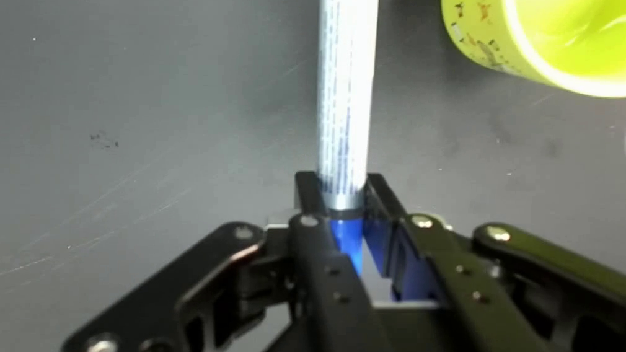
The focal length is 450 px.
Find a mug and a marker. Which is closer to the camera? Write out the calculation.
Mug: pixel (484, 19), depth ≈ 18.7 cm
Marker: pixel (348, 75), depth ≈ 14.9 cm
Comparison: 14.9 < 18.7
Closer: marker
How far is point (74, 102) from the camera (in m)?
0.299
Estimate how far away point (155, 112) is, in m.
0.294
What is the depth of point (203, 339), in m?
0.103
